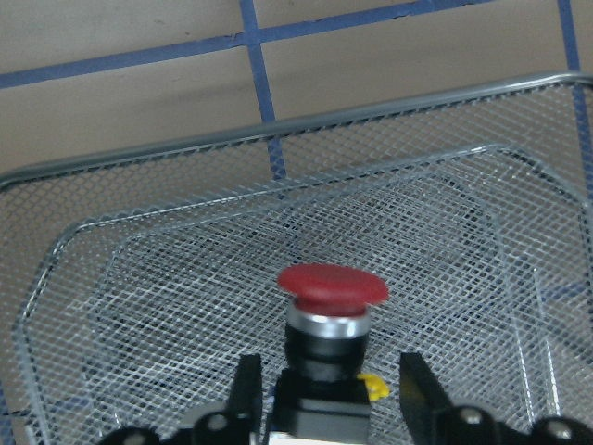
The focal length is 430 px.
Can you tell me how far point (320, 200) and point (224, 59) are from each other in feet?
0.408

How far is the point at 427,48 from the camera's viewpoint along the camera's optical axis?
12.76 inches

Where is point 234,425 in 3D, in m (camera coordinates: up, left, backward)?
(-0.054, 0.017, -0.114)

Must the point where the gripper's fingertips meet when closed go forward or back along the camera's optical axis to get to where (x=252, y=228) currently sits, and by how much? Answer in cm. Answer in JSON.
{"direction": "forward", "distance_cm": 15.0}

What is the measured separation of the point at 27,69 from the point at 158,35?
0.097 metres

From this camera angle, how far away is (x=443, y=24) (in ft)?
1.063

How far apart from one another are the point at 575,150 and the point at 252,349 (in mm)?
289

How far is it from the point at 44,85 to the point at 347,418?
304mm

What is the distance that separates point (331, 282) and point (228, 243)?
15.6 cm

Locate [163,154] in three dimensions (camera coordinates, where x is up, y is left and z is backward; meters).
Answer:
(0.025, 0.050, -0.160)

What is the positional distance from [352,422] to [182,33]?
0.925 feet

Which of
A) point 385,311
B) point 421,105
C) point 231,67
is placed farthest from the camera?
point 231,67

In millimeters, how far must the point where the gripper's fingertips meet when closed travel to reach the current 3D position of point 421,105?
108

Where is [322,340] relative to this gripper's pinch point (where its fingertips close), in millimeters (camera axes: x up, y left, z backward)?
(15, 3, 5)

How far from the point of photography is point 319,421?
14.7cm

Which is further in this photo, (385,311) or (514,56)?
(514,56)

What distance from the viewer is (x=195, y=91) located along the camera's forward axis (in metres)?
0.315

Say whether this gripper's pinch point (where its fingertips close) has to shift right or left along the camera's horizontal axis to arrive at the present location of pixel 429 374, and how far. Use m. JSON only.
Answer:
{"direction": "right", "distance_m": 0.030}

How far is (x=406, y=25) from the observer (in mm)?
322

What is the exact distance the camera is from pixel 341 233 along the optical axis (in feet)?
1.022

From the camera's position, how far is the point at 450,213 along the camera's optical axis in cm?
31.0

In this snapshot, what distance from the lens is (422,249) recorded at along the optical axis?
302 millimetres

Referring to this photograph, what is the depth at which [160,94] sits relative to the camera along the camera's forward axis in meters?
0.313

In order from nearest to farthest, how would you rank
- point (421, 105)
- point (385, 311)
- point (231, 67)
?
point (421, 105), point (385, 311), point (231, 67)

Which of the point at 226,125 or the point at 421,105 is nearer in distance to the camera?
the point at 421,105

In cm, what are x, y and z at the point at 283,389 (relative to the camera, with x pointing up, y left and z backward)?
(-6.0, 0.6, -15.5)
